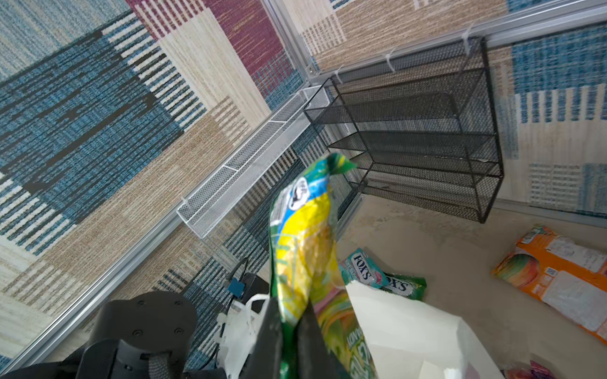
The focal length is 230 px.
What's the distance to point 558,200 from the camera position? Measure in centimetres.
51.9
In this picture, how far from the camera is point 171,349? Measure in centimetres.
16.2
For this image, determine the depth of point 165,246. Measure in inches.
20.3
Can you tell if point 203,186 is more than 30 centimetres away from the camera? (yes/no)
yes
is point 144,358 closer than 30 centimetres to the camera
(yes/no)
yes
